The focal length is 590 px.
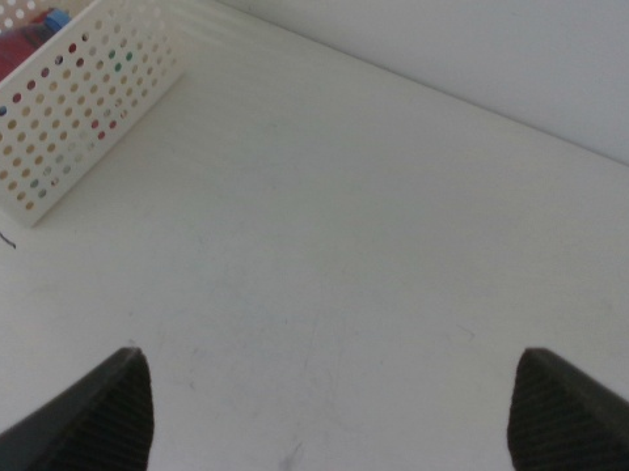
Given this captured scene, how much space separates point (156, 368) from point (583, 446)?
1.352 ft

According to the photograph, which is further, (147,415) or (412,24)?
(412,24)

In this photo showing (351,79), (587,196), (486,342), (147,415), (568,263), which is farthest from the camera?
(351,79)

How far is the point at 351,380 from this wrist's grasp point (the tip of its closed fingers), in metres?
0.34

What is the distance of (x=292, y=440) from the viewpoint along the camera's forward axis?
1.412 feet

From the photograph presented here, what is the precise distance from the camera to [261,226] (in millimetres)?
527

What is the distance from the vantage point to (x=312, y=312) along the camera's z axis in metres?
0.48

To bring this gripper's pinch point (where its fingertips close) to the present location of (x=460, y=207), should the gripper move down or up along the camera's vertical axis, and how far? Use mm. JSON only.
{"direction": "up", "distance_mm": 57}

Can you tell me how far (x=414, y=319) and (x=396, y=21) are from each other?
28.6 centimetres

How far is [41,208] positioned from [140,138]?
11.8 cm

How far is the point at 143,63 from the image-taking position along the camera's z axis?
0.57 metres

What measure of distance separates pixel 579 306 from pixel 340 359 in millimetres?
193

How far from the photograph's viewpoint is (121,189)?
556 millimetres

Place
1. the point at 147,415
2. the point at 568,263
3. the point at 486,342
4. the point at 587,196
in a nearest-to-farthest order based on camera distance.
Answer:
the point at 147,415, the point at 486,342, the point at 568,263, the point at 587,196

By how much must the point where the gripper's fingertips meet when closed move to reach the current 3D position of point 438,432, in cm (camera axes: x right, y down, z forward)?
(8.6, 10.9, 31.1)

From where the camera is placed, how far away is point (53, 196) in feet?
1.77

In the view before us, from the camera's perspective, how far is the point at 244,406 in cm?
44.5

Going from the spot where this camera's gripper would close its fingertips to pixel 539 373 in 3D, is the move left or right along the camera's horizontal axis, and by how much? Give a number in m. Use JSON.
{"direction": "right", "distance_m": 0.037}

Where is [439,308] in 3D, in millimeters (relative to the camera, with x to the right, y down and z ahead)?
(100, 58, 480)

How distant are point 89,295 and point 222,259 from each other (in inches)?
4.57

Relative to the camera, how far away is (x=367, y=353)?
46.2cm

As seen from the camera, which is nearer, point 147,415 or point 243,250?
point 147,415

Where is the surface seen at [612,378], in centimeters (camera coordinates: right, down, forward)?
(21.8, 10.5, 44.5)

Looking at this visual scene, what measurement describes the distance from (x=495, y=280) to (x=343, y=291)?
0.12 m

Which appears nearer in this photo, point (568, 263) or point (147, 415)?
point (147, 415)

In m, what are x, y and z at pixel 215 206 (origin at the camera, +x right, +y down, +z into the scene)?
(-0.091, -0.027, 0.541)

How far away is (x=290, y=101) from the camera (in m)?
0.60
